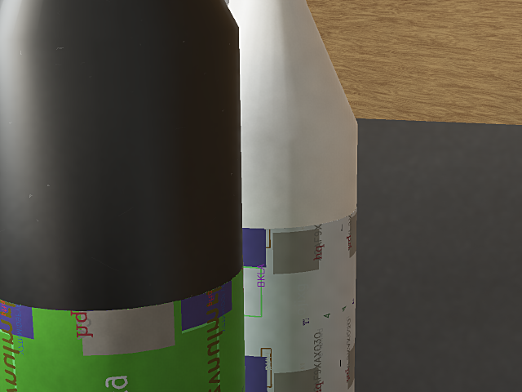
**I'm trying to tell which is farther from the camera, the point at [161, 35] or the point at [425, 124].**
The point at [425, 124].

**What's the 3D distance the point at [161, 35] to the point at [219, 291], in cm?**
8.2 centimetres.

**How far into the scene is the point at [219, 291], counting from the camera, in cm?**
29.2 centimetres.

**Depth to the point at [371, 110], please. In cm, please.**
378.4 centimetres.

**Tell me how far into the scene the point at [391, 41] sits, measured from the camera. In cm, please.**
362.4 centimetres.

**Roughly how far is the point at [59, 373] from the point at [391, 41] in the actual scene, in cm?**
345.5 centimetres.

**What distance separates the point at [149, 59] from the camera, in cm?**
25.9 centimetres.

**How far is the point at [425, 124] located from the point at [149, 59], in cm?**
130.9 centimetres.

